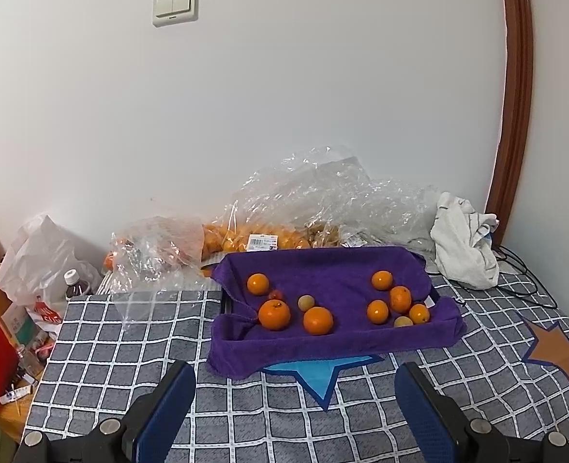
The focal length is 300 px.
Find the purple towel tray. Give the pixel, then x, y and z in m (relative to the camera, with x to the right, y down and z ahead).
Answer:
(334, 299), at (0.078, 0.104, 0.449)

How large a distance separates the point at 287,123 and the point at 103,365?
536 mm

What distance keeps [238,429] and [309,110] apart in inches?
22.21

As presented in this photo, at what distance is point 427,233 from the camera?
61.4 centimetres

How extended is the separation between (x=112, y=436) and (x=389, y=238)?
602 millimetres

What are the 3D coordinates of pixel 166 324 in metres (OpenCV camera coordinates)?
(-0.174, 0.130, 0.395)

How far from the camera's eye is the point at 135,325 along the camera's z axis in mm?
391

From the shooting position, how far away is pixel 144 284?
1.470ft

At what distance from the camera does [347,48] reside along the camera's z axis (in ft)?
1.723

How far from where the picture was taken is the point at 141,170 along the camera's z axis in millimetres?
579

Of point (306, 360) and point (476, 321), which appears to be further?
point (476, 321)

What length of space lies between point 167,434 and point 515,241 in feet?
2.864

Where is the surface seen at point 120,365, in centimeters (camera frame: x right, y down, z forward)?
(-22.4, 16.9, 32.4)

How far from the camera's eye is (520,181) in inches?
23.88

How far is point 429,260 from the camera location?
0.556 m

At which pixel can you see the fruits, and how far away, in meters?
(318, 320), 0.372 meters

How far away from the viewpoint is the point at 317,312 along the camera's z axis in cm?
38.1

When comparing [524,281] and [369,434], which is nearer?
[369,434]

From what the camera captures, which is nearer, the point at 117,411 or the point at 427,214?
the point at 117,411
